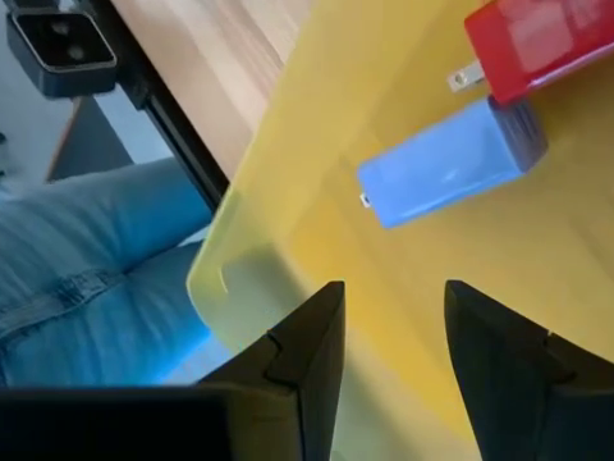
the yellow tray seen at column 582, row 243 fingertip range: 10 centimetres
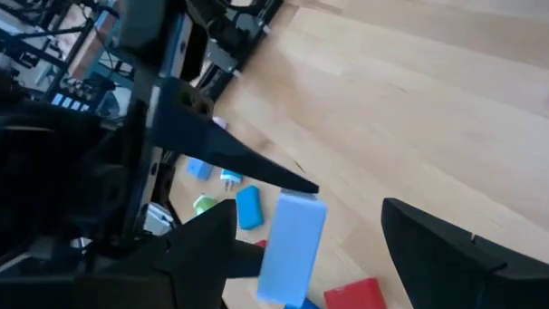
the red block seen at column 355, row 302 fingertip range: 26 centimetres
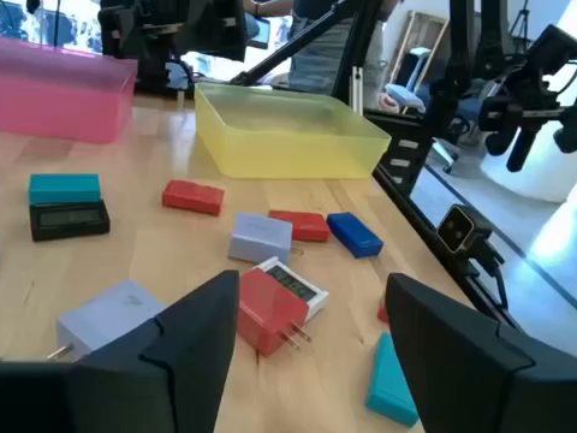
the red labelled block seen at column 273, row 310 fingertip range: 18 centimetres
